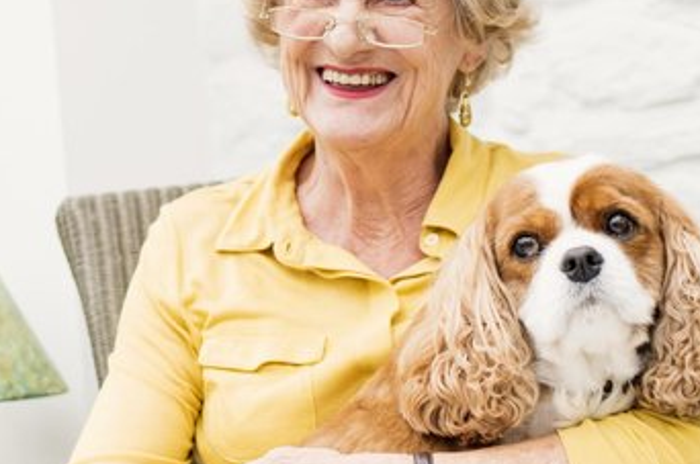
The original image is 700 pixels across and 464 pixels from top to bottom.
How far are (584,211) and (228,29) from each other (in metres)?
1.33

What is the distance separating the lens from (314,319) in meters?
1.74

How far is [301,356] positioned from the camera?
1.71 m

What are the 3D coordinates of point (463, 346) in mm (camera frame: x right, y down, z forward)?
(100, 102, 1500)

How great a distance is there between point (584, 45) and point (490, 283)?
0.91 metres

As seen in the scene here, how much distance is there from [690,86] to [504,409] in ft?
2.95

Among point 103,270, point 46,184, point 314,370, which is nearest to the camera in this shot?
point 314,370

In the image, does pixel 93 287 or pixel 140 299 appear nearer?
pixel 140 299

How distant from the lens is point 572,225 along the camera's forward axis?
152 cm

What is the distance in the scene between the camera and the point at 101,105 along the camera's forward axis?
261 centimetres

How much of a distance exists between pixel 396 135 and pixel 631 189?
1.11 feet

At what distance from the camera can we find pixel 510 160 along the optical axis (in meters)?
1.87

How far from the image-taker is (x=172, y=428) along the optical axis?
1750mm

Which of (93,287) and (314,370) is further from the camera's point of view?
(93,287)

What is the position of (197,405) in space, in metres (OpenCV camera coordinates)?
(-0.16, 0.19, 1.79)

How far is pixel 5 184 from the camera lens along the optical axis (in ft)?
8.53

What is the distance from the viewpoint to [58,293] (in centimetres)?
256

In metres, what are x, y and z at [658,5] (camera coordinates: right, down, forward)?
(0.41, -0.31, 2.31)

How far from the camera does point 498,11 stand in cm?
186

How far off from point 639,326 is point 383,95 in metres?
0.43

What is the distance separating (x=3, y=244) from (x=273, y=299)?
0.96 metres

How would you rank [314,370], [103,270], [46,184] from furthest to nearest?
[46,184] > [103,270] > [314,370]
